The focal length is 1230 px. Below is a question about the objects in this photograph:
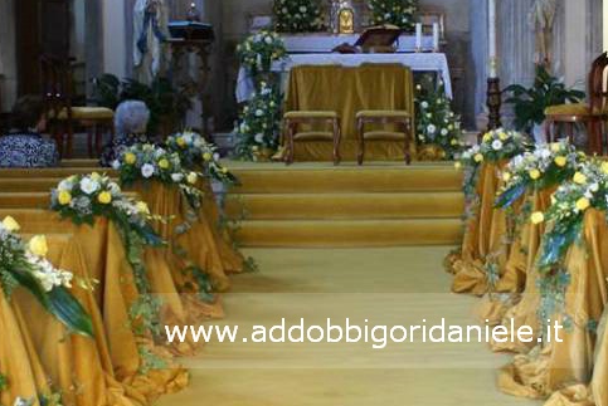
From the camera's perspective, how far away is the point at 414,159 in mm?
10896

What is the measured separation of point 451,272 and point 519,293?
1.24m

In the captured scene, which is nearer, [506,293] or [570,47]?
[506,293]

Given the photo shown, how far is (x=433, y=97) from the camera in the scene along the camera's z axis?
11.6 meters

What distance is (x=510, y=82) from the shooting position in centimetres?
1347

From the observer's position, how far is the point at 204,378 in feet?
17.2

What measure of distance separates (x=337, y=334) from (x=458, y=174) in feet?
12.6

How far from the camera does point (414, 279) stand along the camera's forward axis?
289 inches

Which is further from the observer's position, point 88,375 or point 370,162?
point 370,162

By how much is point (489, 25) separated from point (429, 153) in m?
2.94

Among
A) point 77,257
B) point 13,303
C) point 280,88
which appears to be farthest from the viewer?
point 280,88

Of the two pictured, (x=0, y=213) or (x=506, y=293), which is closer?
(x=0, y=213)

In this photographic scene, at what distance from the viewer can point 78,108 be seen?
37.6ft

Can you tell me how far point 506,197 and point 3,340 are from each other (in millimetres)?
3299

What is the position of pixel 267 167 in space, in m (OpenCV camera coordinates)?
(-0.29, -0.29, 9.98)

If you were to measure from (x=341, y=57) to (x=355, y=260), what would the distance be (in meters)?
4.27

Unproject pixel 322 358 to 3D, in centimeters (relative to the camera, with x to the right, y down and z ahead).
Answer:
(9, 70, 552)

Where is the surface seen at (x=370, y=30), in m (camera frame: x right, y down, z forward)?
(0.67, -1.72, 12.16)

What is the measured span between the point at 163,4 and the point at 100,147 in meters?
1.97

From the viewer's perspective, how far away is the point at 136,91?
12269 mm

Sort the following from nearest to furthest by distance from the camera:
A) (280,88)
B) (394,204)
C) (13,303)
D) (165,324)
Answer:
(13,303) → (165,324) → (394,204) → (280,88)

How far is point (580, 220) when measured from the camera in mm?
4919

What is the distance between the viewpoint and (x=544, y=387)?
4836 mm
